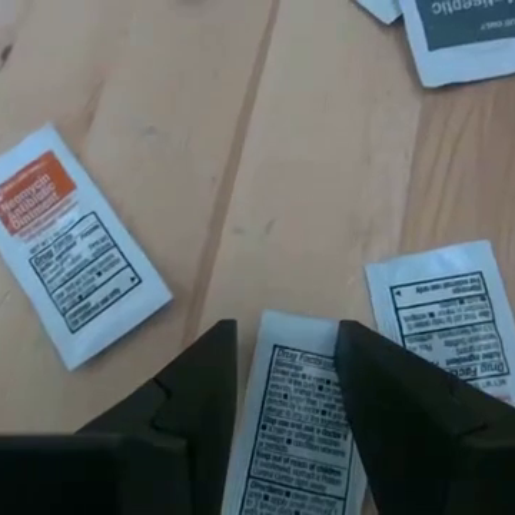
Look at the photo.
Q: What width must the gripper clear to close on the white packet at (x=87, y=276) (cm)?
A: 3.0
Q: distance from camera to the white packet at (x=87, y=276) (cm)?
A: 11.8
